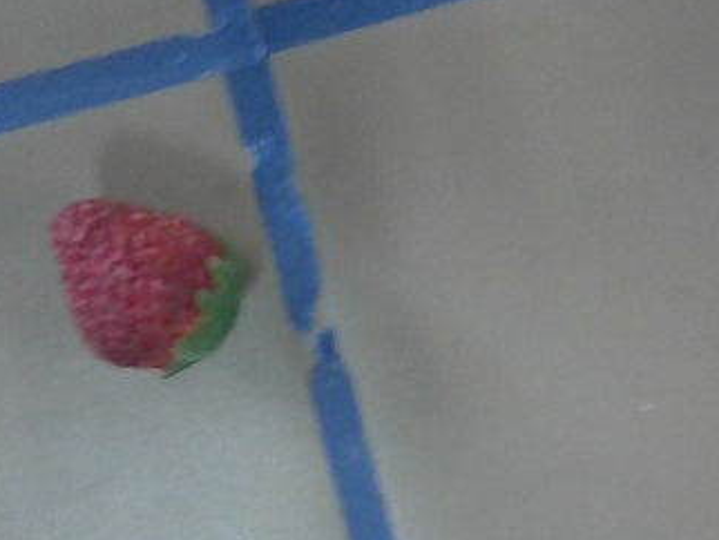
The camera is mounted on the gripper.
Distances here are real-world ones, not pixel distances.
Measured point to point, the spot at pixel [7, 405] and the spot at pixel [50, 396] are 1 cm apart.
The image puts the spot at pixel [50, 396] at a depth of 23 cm.
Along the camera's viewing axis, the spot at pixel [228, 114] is 21 cm out.
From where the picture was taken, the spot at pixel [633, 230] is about 22 cm away.
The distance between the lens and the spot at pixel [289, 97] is 21 cm.
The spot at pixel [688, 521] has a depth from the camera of 23 cm.
